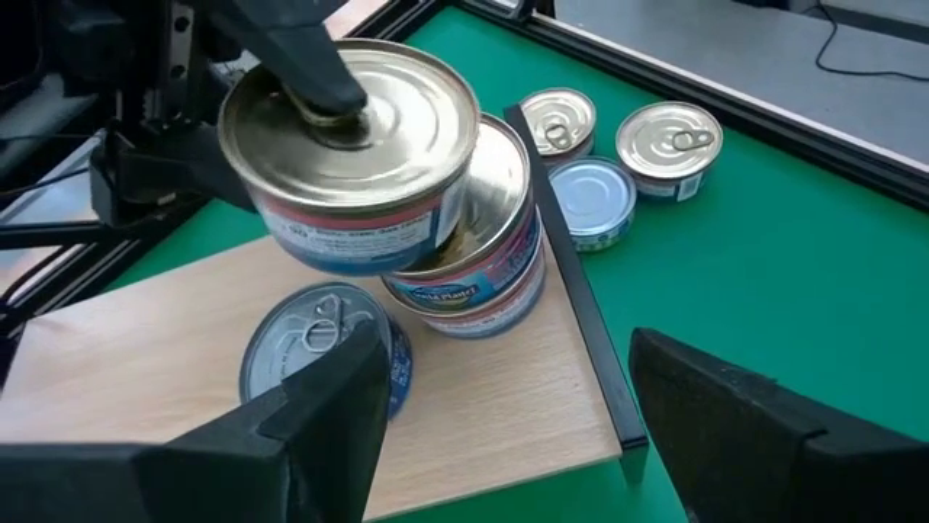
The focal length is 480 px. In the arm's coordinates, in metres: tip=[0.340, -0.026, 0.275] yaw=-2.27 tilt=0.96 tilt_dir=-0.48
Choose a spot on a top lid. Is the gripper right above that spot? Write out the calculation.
Top lid: pixel (399, 100)
Where the gripper would land: (578, 452)
Error right in the picture ~ -0.033 m
Error up in the picture ~ 0.091 m
Picture right, in the arm's axes = (cos(yaw), sin(yaw)) = (cos(-2.27), sin(-2.27)) = (-0.644, -0.765)
Picture up, in the arm's axes = (-sin(yaw), cos(yaw)) = (0.765, -0.644)
Move = error right * picture right + error up * picture up = -0.033 * (-0.644, -0.765) + 0.091 * (0.765, -0.644) = (0.091, -0.033) m
Target = tip + move = (0.340, -0.026) + (0.091, -0.033) = (0.431, -0.059) m
Distance to move = sqrt(0.091**2 + (-0.033)**2) = 0.097 m
Lined up (within 0.02 m)? 0.097 >= 0.02, so no
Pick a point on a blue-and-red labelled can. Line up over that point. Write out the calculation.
Blue-and-red labelled can: pixel (486, 269)
Where the gripper would land: (578, 452)
Error right in the picture ~ -0.021 m
Error up in the picture ~ 0.057 m
Picture right, in the arm's axes = (cos(yaw), sin(yaw)) = (cos(-2.27), sin(-2.27)) = (-0.644, -0.765)
Picture up, in the arm's axes = (-sin(yaw), cos(yaw)) = (0.765, -0.644)
Move = error right * picture right + error up * picture up = -0.021 * (-0.644, -0.765) + 0.057 * (0.765, -0.644) = (0.057, -0.021) m
Target = tip + move = (0.340, -0.026) + (0.057, -0.021) = (0.397, -0.047) m
Distance to move = sqrt(0.057**2 + (-0.021)**2) = 0.061 m
Already lined up (within 0.02 m)? 0.061 >= 0.02, so no
